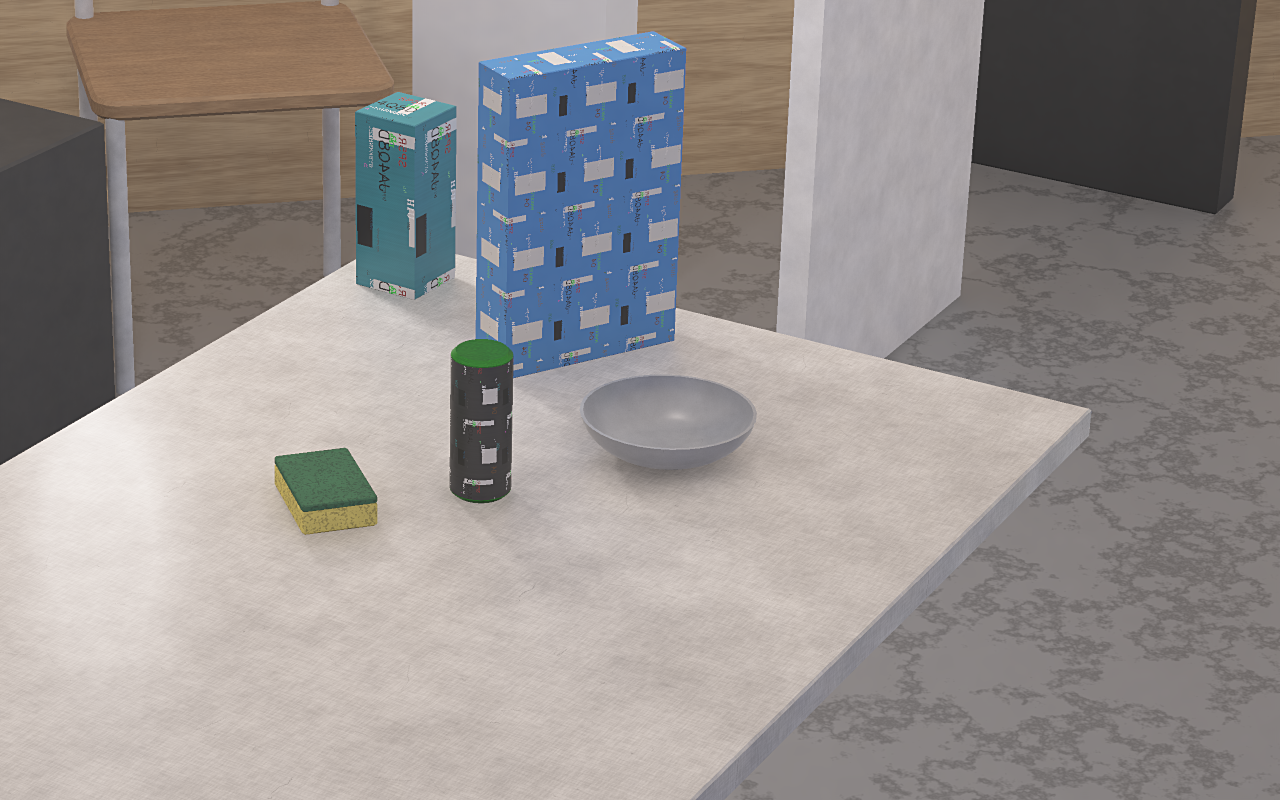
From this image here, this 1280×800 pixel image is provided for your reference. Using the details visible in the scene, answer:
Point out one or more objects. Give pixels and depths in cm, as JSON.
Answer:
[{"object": "can", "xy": [481, 420], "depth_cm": 266.7}]

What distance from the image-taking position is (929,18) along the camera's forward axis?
4730mm

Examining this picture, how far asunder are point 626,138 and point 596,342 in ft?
0.66

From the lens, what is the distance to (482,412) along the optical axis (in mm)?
2664

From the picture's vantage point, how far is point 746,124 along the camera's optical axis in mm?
5584

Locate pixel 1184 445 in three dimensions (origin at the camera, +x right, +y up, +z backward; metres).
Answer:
(0.801, -0.067, -4.647)

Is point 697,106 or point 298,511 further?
point 697,106

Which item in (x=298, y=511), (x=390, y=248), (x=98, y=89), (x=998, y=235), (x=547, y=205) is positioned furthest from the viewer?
(x=998, y=235)

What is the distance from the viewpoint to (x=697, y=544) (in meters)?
2.65

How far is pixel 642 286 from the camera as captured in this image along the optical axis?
2983mm

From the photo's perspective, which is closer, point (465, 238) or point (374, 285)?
point (374, 285)

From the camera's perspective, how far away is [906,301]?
4.92 metres

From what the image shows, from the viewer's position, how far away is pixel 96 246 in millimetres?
4488

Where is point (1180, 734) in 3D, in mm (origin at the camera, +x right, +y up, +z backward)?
(666, -412, -3893)

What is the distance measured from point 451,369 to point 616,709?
0.40 m

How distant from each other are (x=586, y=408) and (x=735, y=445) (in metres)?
0.14

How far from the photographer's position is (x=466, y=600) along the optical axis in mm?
2547

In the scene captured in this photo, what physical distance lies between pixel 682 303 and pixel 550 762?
2.78 meters
